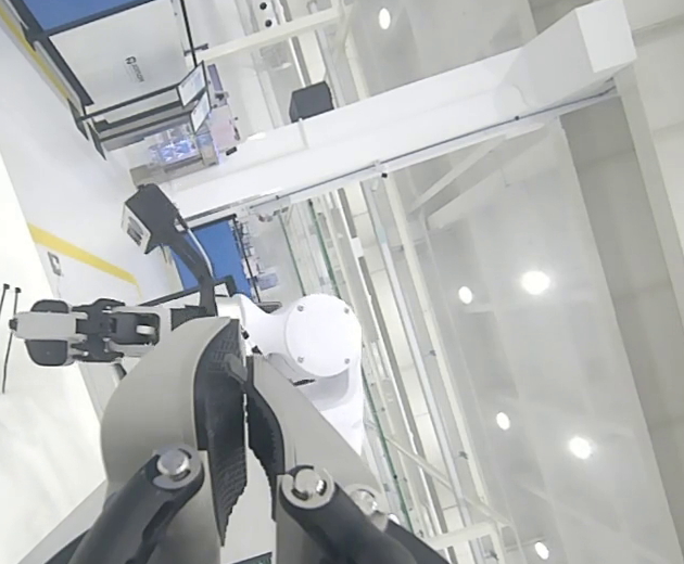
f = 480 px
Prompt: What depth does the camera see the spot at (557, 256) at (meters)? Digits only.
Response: 3.578

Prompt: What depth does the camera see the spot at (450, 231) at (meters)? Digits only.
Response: 4.424

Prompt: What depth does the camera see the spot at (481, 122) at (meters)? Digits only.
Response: 3.143

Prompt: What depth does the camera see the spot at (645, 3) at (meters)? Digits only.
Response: 2.856

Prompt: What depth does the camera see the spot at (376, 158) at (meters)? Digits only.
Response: 3.122

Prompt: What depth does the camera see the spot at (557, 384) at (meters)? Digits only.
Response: 3.794

